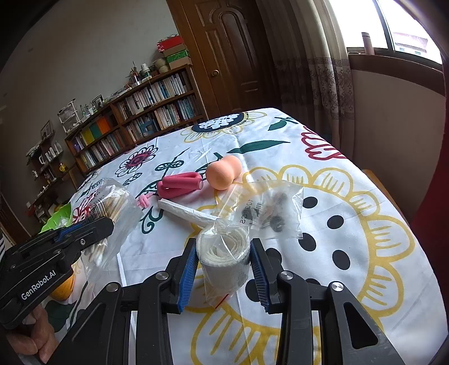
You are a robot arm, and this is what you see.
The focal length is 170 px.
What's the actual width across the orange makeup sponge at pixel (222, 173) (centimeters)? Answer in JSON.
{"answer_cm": 3.4}
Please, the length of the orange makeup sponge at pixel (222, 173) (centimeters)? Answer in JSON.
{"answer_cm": 5.2}
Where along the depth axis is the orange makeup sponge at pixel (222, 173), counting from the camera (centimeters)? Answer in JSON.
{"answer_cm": 21.4}
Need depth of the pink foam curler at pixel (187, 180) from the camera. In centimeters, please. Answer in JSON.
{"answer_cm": 22.6}
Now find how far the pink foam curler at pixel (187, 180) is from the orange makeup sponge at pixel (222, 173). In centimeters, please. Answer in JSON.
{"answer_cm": 4.8}
